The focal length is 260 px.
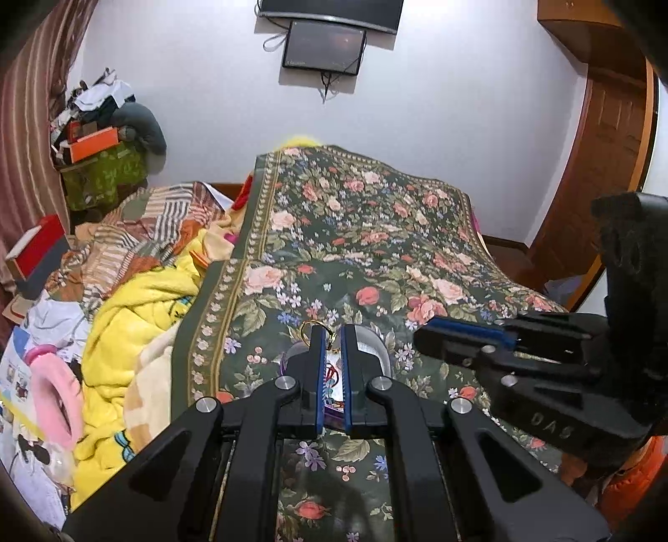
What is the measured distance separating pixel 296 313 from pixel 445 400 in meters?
0.191

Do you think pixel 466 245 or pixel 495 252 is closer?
pixel 466 245

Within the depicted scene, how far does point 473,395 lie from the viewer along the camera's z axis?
238 mm

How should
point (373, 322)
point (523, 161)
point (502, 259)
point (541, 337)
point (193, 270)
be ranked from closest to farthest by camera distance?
point (541, 337), point (373, 322), point (193, 270), point (523, 161), point (502, 259)

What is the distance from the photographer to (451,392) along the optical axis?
9.39 inches

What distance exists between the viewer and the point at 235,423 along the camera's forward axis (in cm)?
6.1

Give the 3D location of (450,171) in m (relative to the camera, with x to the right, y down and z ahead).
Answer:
(0.767, -0.650, 1.501)

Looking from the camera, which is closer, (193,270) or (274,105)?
(193,270)

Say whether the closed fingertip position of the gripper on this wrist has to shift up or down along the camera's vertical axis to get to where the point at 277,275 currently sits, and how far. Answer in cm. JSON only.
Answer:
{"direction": "up", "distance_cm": 2.6}

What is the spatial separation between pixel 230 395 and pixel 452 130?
5.599 ft

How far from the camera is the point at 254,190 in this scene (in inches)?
22.46

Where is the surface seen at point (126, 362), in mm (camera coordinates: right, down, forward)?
(-265, 120, 229)

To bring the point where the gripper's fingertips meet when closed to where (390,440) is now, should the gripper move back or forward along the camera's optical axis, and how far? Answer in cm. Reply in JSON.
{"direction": "back", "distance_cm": 7.3}

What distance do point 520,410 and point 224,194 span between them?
3.175 ft

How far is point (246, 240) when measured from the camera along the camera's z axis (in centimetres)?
47.1

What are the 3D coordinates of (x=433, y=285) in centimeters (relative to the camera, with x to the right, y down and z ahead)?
(13.9, 2.4, 34.4)

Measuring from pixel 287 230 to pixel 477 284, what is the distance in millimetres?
386

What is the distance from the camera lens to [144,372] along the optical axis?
0.665 ft

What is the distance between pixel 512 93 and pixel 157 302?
6.865 ft

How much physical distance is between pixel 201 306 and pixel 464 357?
0.272m

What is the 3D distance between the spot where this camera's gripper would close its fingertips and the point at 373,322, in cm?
15.8

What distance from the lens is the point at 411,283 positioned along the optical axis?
13.02 inches

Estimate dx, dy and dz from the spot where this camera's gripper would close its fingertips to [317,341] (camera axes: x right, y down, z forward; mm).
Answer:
(-7, -5, -29)

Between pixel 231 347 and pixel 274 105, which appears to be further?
pixel 274 105

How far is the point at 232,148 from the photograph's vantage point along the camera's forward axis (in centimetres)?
128.9

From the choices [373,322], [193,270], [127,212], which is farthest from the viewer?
[127,212]

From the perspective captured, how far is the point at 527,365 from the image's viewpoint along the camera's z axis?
8.7 cm
